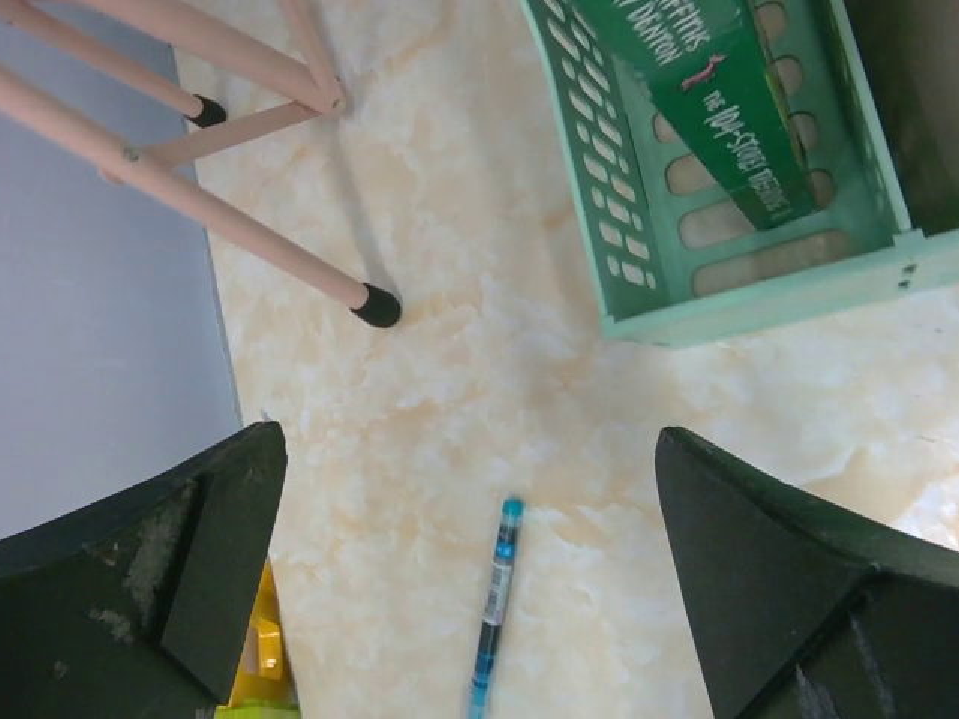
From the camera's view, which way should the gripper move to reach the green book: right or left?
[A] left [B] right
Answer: [B] right
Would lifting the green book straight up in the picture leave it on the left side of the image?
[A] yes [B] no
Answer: [B] no
